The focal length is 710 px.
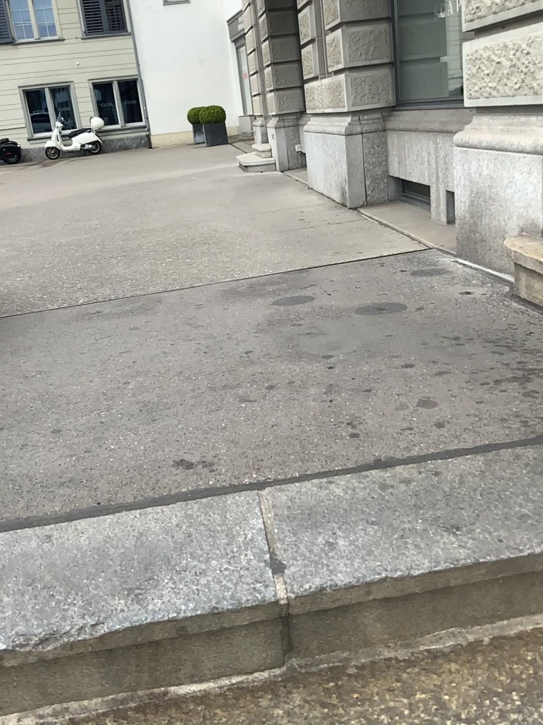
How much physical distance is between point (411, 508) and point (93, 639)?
596 millimetres

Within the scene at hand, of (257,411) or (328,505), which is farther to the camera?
(257,411)

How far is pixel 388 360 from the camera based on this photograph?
2146 millimetres

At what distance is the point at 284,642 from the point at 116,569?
0.32 m

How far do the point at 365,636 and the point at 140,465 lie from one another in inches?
26.0

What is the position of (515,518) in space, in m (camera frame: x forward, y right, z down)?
(1.27, 0.43, 0.27)

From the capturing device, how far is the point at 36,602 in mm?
1204

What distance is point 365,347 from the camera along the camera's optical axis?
2.30 meters

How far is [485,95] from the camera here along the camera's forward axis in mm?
2927

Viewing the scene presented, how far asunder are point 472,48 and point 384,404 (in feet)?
6.51

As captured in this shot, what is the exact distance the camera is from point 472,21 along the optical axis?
9.86ft

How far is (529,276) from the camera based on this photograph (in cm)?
256

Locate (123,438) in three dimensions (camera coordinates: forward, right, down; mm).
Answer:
(1818, -374, 190)

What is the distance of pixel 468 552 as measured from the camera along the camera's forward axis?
1201 millimetres

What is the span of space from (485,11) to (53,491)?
2.53 m

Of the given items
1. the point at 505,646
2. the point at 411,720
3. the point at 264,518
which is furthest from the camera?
the point at 264,518

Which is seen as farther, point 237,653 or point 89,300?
point 89,300

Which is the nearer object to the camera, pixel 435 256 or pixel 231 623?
pixel 231 623

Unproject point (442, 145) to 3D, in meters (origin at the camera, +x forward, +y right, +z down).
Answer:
(4.11, 1.00, -1.27)

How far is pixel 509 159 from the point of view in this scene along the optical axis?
2.80 meters

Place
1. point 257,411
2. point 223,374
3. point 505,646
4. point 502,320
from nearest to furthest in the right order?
point 505,646 < point 257,411 < point 223,374 < point 502,320

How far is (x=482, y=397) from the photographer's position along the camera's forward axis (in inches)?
70.3

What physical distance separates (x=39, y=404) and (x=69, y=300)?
1.75 meters
